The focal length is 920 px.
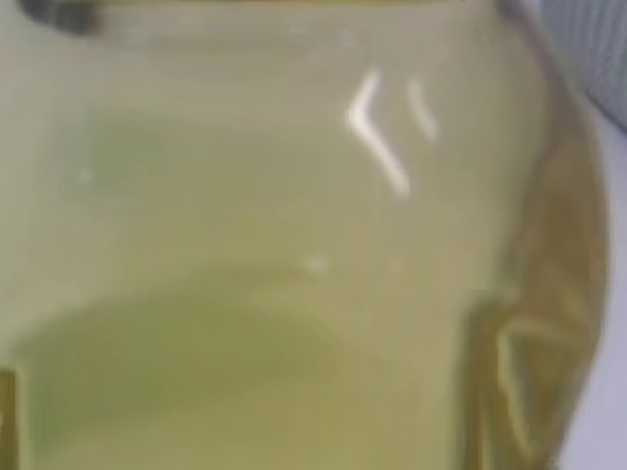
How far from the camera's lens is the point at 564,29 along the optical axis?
0.533 m

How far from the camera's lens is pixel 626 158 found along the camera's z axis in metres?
0.515

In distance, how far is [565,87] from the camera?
555 millimetres

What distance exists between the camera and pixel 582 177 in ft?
1.657

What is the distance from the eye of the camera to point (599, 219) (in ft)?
1.590

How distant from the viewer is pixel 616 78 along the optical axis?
0.499m

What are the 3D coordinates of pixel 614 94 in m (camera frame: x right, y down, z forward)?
(0.158, -0.074, 0.507)

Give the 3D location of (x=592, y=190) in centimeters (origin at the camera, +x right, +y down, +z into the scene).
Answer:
(14.4, -2.3, 49.7)

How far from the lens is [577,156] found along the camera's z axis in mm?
515

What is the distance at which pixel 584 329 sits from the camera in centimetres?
43.8

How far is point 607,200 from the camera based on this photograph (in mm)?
489
